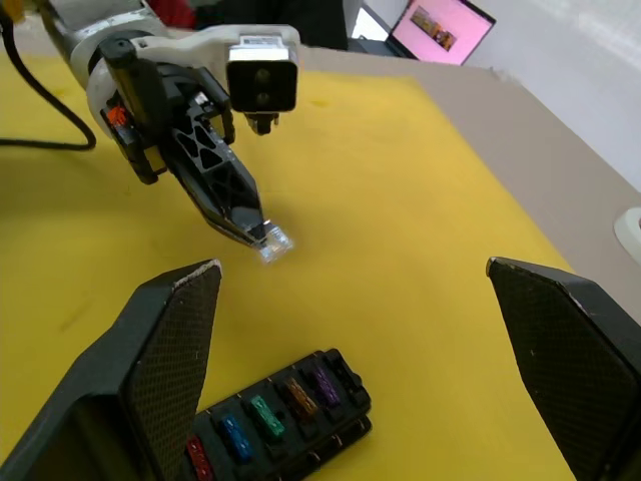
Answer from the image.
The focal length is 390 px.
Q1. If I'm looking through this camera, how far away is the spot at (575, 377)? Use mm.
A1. 70 mm

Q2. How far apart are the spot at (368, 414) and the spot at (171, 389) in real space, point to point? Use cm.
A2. 17.4 cm

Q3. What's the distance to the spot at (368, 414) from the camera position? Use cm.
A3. 22.0 cm

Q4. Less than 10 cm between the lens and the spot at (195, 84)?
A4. No

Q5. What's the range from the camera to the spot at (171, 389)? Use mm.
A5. 70 mm

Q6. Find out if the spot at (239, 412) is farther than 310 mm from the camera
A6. No

